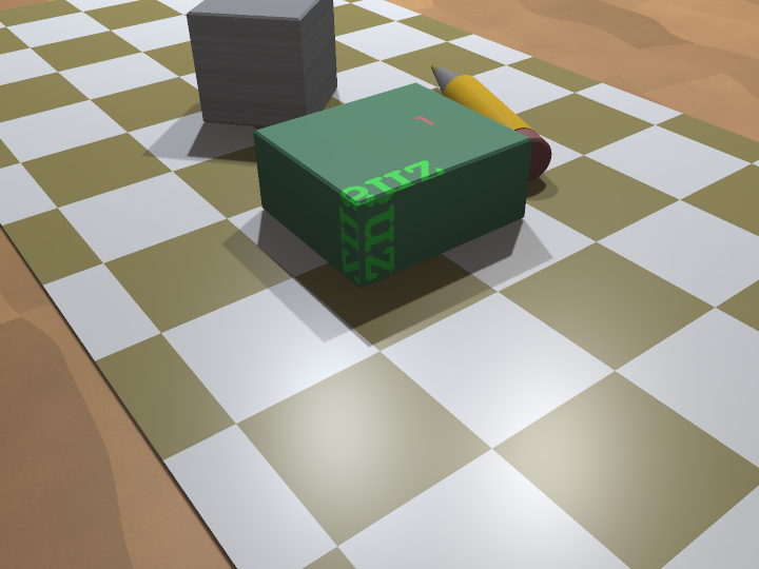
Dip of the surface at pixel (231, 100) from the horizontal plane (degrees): 90
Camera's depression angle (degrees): 36
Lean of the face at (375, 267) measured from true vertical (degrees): 0
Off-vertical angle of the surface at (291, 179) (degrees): 0
